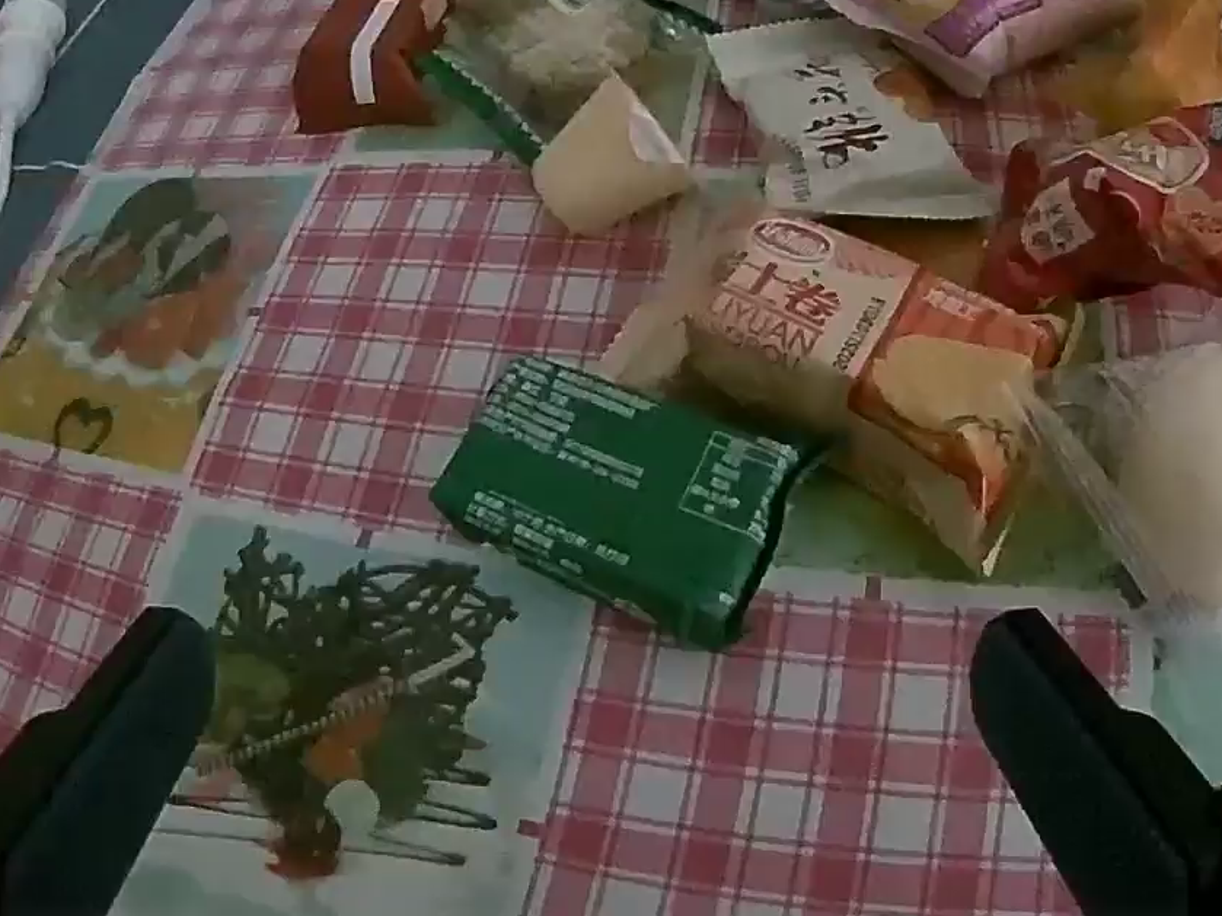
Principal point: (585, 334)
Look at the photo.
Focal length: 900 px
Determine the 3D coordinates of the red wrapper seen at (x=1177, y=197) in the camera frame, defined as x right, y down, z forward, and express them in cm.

[12.9, -3.6, 16.3]

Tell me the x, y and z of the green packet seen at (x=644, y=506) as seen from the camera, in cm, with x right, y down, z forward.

[1.2, 3.0, 18.1]

